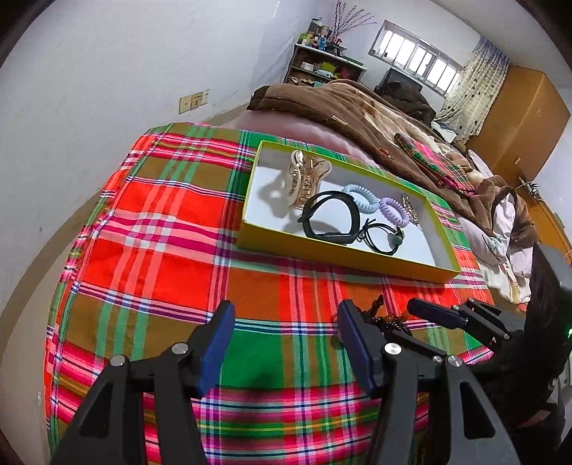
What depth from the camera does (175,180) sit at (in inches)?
8.83

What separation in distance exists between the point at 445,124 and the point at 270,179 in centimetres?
271.3

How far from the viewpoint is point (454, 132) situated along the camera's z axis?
1.82m

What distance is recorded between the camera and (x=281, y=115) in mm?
476

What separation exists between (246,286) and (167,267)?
6.6 cm

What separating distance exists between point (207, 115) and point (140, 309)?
1.36 metres

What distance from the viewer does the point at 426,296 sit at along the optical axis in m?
0.23

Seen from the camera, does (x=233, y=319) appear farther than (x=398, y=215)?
No

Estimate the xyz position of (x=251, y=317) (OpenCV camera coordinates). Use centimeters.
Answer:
(-2.6, 6.4, 16.0)

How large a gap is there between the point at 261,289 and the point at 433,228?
28.0 centimetres

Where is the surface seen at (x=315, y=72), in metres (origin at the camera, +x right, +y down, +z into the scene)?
(0.297, -1.628, 1.840)

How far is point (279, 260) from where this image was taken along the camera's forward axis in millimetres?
200

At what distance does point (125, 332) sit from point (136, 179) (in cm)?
17.0

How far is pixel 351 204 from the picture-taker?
0.23 m

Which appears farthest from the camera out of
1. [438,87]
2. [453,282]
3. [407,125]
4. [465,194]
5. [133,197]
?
[438,87]

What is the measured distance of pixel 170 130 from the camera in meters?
0.29

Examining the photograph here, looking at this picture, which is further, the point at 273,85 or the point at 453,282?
the point at 273,85

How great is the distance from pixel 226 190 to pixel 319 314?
0.16m

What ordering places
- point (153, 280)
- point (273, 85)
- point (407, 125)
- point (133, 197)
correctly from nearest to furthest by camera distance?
1. point (153, 280)
2. point (133, 197)
3. point (273, 85)
4. point (407, 125)

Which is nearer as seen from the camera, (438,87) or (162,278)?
(162,278)

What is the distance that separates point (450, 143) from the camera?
1.83m

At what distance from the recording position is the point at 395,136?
0.73 meters

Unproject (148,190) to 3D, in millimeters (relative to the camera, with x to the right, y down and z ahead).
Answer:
(-145, -46, 203)
